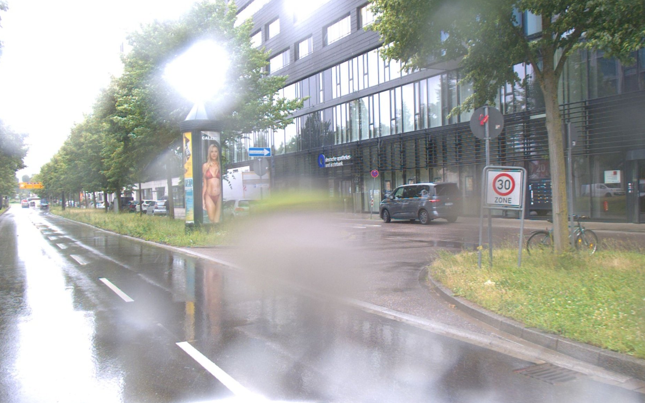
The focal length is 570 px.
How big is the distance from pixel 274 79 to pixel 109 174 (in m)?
23.6

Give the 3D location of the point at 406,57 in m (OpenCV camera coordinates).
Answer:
(1.60, -2.62, 10.74)

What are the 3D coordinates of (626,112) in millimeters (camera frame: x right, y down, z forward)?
(12366, -3459, 22835)

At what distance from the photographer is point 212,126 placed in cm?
2201

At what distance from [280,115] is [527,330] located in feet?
72.6

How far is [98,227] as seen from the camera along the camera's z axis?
118 ft

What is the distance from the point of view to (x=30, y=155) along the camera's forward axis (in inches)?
1986

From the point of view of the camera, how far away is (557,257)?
10238mm

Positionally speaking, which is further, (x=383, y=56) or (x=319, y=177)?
(x=319, y=177)

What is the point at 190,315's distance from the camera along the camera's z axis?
22021 mm

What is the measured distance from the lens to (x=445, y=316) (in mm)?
7205

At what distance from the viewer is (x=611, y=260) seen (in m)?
11.5

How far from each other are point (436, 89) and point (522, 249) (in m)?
21.2

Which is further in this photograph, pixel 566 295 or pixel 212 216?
pixel 212 216

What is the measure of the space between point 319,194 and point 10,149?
23.5 metres

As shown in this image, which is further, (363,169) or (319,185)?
(319,185)

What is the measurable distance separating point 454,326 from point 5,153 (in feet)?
143

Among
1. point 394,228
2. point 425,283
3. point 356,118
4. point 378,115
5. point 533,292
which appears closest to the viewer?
point 533,292

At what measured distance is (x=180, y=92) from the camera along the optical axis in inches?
964

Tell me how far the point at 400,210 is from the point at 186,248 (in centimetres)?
1364

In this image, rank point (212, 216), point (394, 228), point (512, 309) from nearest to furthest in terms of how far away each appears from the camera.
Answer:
point (512, 309) → point (212, 216) → point (394, 228)

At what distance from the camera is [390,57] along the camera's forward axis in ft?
35.3

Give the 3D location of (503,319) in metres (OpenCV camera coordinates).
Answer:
(2.11, 1.32, 6.58)
